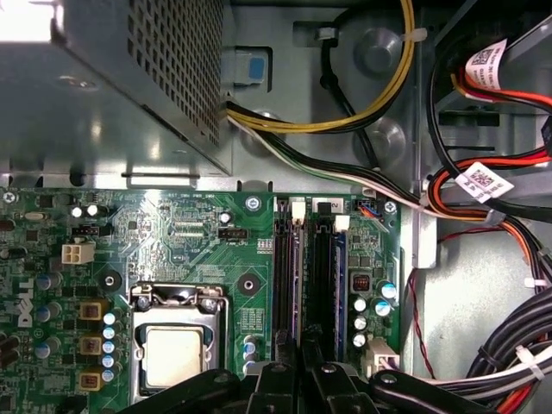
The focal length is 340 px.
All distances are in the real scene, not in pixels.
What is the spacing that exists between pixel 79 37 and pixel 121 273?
6.24 inches

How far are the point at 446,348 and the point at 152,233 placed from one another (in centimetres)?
17.8

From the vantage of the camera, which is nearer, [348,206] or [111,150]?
[111,150]

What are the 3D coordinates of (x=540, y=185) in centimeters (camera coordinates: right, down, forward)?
(7.8, -0.8, 9.9)

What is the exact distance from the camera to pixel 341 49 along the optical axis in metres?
0.19

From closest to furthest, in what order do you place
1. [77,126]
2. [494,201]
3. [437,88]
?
[77,126] < [494,201] < [437,88]

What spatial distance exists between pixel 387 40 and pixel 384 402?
0.18 m

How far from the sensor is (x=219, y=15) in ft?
0.49

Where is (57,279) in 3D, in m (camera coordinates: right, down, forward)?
(-0.117, 0.036, 0.182)

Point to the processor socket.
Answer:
(177,341)

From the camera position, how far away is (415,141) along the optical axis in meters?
0.19

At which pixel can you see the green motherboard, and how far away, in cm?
(199,250), 18.3 cm

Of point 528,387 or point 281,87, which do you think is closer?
point 528,387

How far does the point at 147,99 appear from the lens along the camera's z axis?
7.0cm

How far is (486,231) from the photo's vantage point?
0.631ft

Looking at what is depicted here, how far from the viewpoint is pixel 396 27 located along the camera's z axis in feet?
0.63

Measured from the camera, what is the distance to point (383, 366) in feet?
0.50

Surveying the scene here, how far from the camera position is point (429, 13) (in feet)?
0.61

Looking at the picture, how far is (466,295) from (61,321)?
226mm
